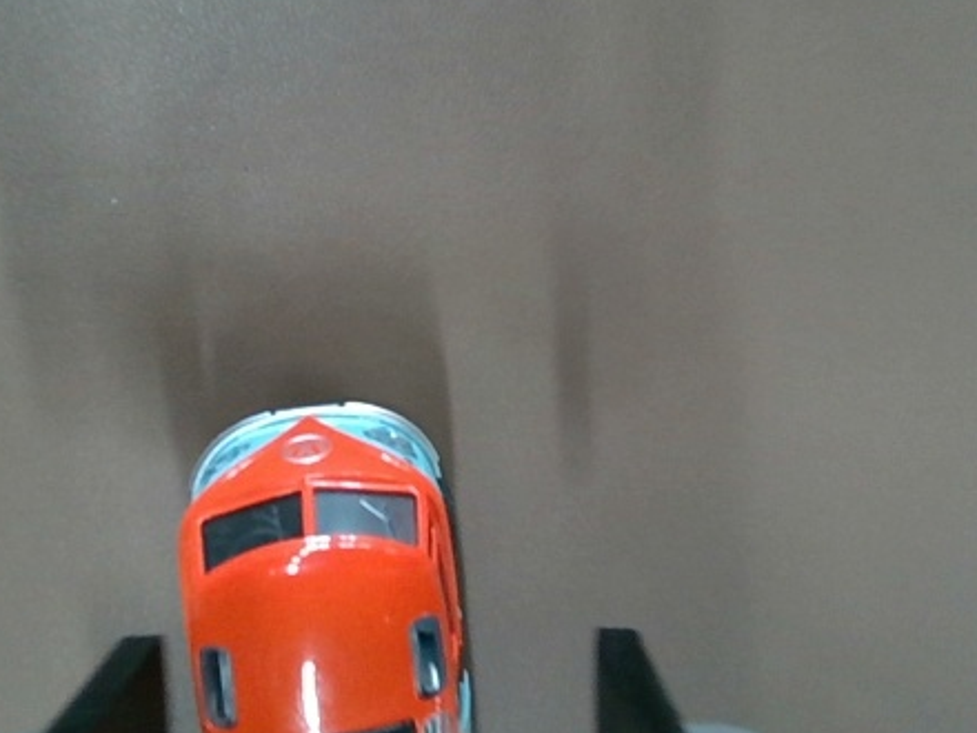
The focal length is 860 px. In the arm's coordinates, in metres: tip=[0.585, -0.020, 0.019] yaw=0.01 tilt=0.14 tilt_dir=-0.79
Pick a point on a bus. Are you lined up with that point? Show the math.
Bus: at (320, 658)
Where the gripper would land: (383, 661)
Offset right in the picture: about -0.011 m
Offset up in the picture: about 0.016 m
Picture right, in the arm's axes = (cos(yaw), sin(yaw)) = (cos(0.01), sin(0.01)) = (1.000, 0.010)
Picture up, in the arm's axes = (-sin(yaw), cos(yaw)) = (-0.010, 1.000)
Move = offset right * picture right + offset up * picture up = -0.011 * (1.000, 0.010) + 0.016 * (-0.010, 1.000) = (-0.011, 0.016) m
Goal = tip + move = (0.585, -0.020) + (-0.011, 0.016) = (0.574, -0.004) m
Distance to move = sqrt((-0.011)^2 + 0.016^2) = 0.019 m
Lined up (within 0.02 m)? 0.019 < 0.02, so yes
